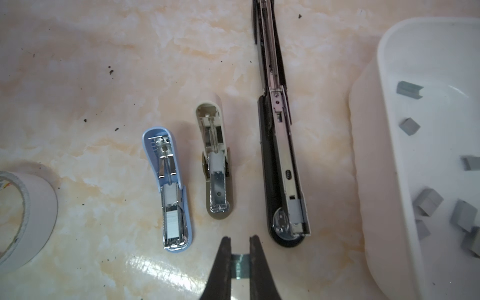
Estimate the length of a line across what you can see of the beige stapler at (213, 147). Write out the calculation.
Physical size ~ 10.3 cm
Edge pixels: (208, 102), (221, 219)
Size in the image = sqrt((221 - 208)**2 + (219 - 102)**2) = 118 px
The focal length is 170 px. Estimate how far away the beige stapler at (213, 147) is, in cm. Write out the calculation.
Distance = focal length * physical size / size in the image = 170 * 10.3 / 118 = 14.8 cm
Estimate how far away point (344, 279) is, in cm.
15.6
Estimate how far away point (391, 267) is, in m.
0.122
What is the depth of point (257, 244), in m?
0.087
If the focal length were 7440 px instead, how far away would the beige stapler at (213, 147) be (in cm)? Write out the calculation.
Distance = focal length * physical size / size in the image = 7440 * 10.3 / 118 = 649.4 cm
